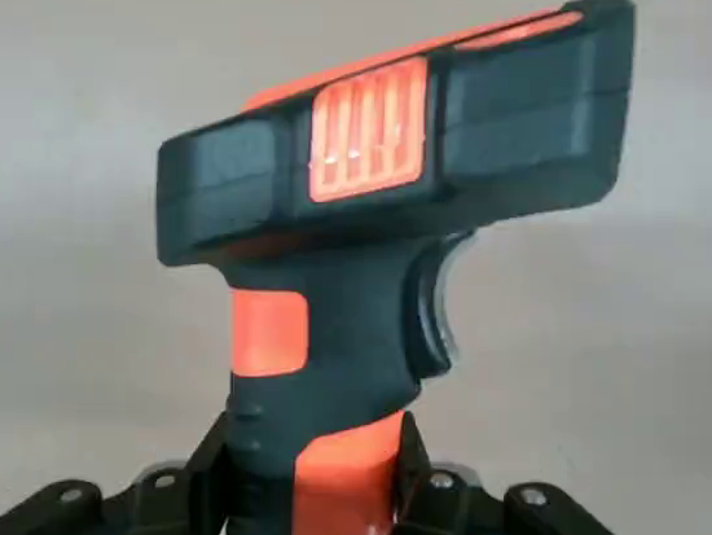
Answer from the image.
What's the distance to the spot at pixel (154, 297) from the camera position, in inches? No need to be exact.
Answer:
18 inches
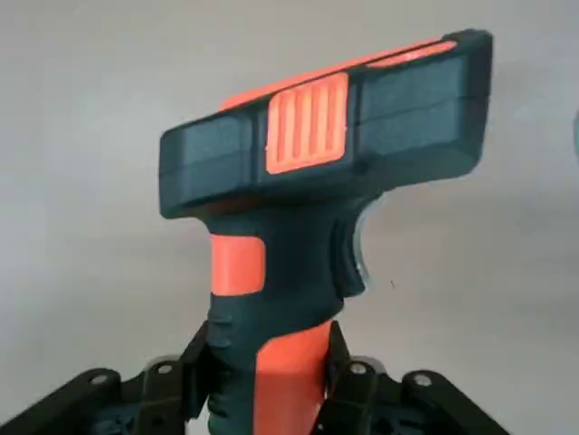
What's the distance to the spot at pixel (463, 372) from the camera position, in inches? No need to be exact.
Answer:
16 inches
